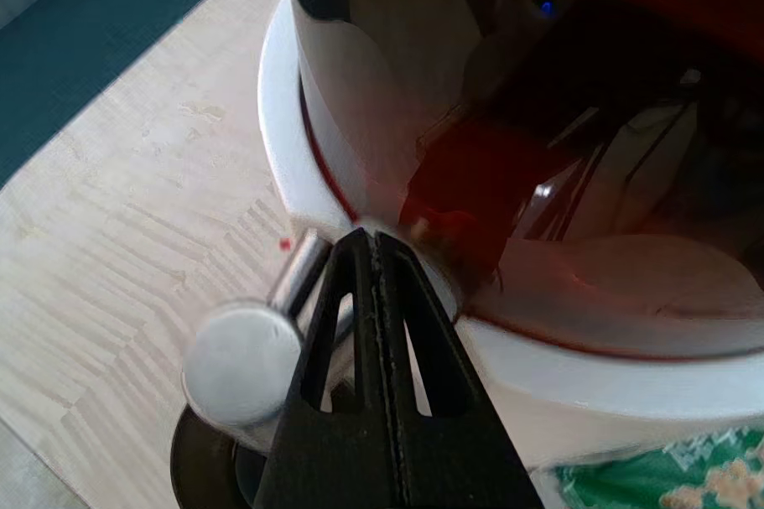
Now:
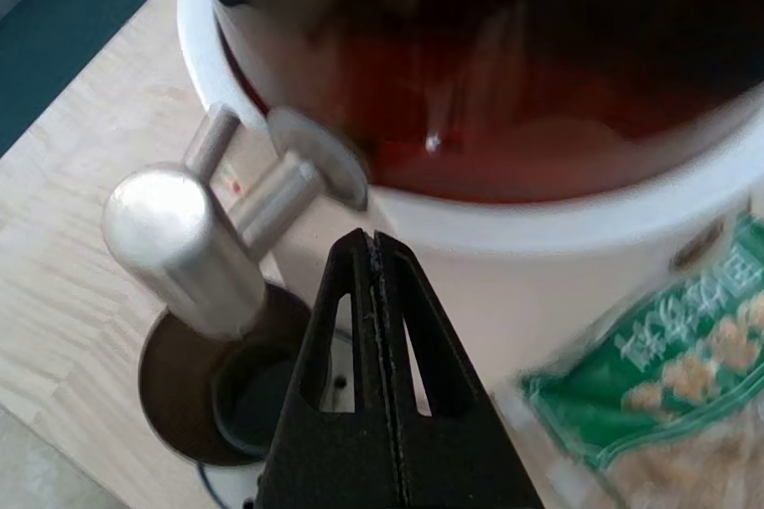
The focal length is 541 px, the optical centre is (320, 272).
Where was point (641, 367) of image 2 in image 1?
[683, 468]
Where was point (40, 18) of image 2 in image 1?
[71, 6]
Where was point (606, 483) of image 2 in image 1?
out of view
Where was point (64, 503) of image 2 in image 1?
[49, 497]
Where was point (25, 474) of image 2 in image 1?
[12, 463]
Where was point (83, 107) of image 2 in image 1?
[115, 118]
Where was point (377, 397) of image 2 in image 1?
on the gripper
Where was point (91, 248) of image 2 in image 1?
[113, 268]
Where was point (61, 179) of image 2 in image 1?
[87, 191]
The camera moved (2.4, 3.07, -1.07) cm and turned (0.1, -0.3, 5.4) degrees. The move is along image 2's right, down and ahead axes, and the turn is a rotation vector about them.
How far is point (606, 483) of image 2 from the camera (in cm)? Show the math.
Match in image 1: out of view, so can't triangulate
Depth ≈ 26.5 cm
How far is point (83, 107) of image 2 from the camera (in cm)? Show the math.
Match in image 1: (115, 118)
Lens distortion: small
With the camera's turn undone = (115, 118) rotated by (-0.1, 0.3, -5.4) degrees = (105, 139)
Disparity in y = 139 − 107 = 32 px
Pixels from centre = 139 − 272 = -133 px
Depth = (focal length × move down − pixels from centre × move ahead) ÷ disparity = (541 × 3.07 − (-133) × (-1.07)) ÷ 32 = (1660.87 − 142.31) ÷ 32 = 1518.56 ÷ 32 = 47.5 cm
